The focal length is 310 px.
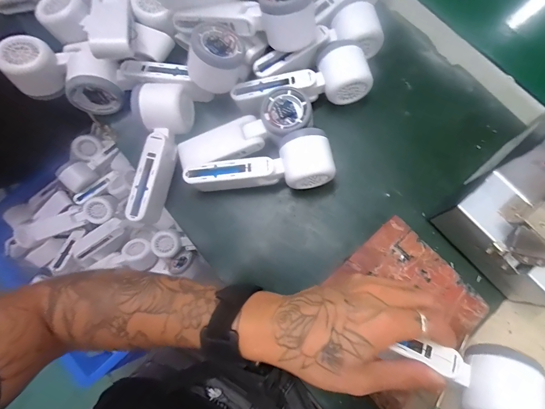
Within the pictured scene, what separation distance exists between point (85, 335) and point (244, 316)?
0.489 feet

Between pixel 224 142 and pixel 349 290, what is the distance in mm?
221

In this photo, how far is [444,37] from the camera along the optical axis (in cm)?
39.8

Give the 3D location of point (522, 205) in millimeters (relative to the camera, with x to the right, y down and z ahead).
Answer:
(227, 1, 255)

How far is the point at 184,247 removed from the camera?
26.54 inches

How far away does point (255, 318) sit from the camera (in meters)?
0.253

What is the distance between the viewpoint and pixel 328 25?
380 millimetres

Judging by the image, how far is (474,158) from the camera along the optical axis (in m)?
0.351

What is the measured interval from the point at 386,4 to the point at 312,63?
14.0 centimetres

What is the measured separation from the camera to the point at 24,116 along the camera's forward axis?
59.7cm

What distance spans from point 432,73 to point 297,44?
180 millimetres

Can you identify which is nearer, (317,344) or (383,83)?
(317,344)

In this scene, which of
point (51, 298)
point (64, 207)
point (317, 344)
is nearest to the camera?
point (317, 344)

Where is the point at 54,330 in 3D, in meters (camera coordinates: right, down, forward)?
(-0.181, 0.107, 0.284)

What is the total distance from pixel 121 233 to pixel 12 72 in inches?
14.46

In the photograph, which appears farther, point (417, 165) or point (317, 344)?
point (417, 165)

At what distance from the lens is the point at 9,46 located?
377 millimetres

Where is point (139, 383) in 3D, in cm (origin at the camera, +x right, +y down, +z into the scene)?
(-18.8, 25.8, 46.9)

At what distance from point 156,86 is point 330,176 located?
0.735 feet

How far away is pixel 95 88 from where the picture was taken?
0.384 meters

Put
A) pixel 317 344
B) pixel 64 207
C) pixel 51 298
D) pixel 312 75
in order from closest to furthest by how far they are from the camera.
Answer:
pixel 317 344
pixel 51 298
pixel 312 75
pixel 64 207

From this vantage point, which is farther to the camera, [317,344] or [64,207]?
[64,207]

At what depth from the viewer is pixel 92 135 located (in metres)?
0.701
